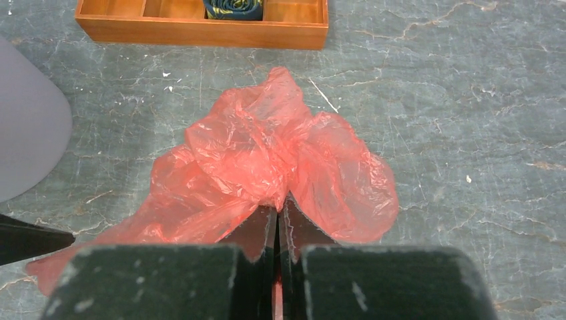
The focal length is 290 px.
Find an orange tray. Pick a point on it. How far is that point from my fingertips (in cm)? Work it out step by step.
Where the fingertips would meet: pixel (278, 193), depth ≈ 15.0 cm
Orange tray: pixel (130, 21), depth ≈ 38.9 cm
Forward = object depth - fingertip depth = 38.9 - 15.0 = 23.9 cm
Right of the fingertips ≈ -20.4 cm
Down from the fingertips ≈ -20.6 cm
Total distance = sqrt(forward^2 + right^2 + down^2) = sqrt(23.9^2 + (-20.4)^2 + (-20.6)^2) = 37.6 cm
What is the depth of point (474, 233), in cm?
36.9
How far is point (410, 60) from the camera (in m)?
0.445
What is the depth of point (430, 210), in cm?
37.6
